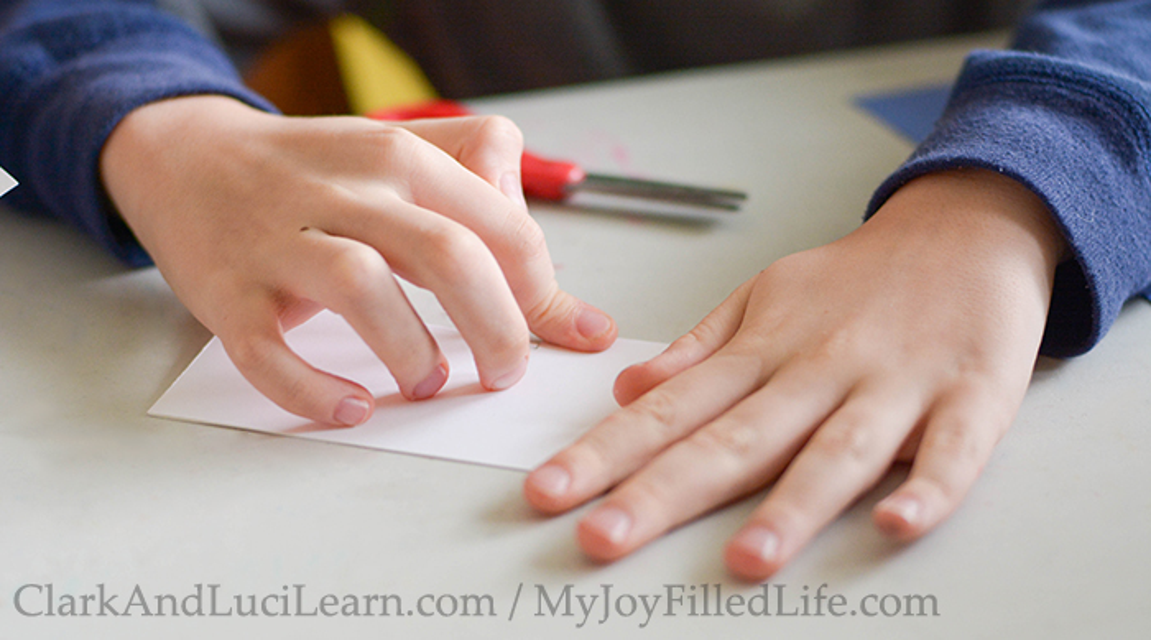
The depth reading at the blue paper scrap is 0.380 meters.
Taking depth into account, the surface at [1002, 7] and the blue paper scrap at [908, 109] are 0.146 meters apart.
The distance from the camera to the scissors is 0.315 meters.
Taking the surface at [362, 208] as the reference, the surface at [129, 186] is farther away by 0.038 meters.
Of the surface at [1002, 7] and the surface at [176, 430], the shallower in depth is the surface at [176, 430].
